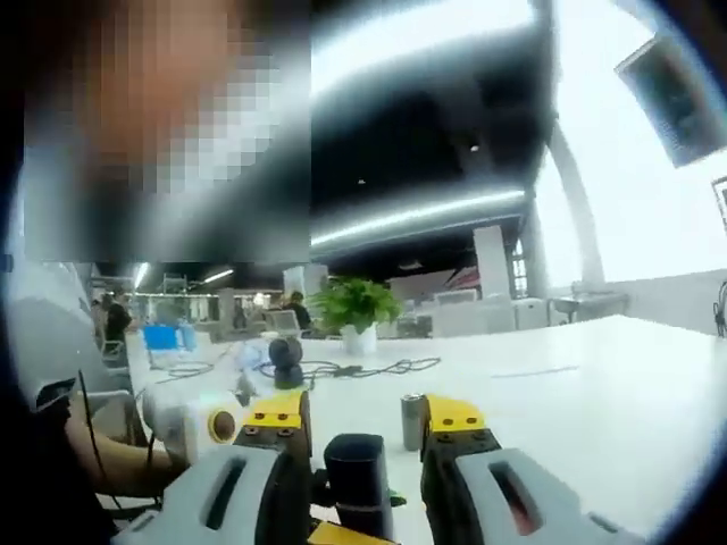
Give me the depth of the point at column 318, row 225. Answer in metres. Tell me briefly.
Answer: Estimated at 4.29 m.
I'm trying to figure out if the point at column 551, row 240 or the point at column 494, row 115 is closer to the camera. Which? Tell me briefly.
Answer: Going with the point at column 494, row 115.
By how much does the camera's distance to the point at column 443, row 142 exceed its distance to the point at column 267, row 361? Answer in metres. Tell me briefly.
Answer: The point at column 443, row 142 is farther by 1.56 m.
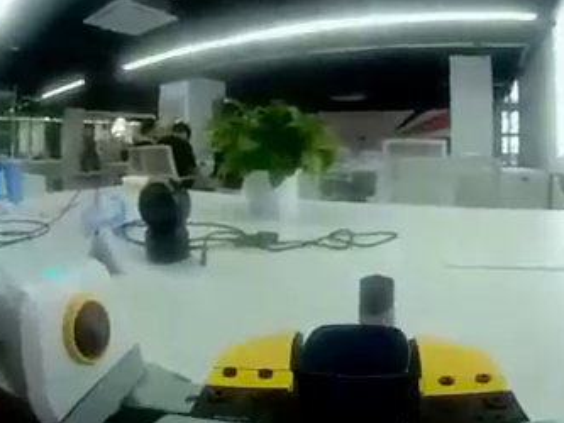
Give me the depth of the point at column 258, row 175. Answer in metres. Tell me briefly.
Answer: Estimated at 0.95 m.
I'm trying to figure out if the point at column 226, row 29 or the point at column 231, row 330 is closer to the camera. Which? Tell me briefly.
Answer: Going with the point at column 231, row 330.
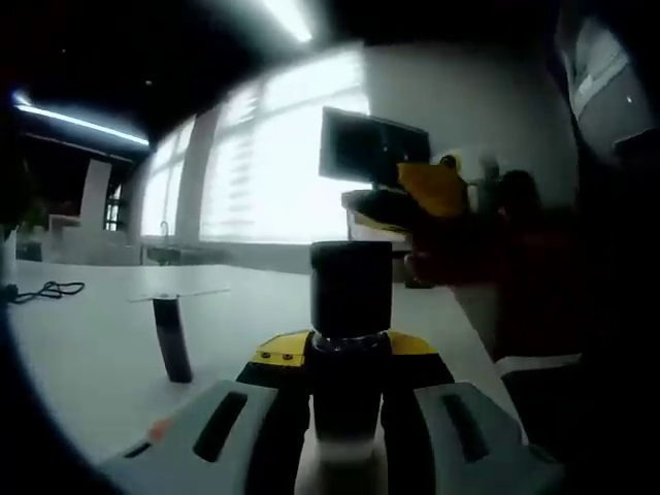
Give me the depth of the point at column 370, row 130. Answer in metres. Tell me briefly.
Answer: Estimated at 1.01 m.
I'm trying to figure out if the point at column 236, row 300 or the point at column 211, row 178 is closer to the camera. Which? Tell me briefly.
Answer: Going with the point at column 236, row 300.
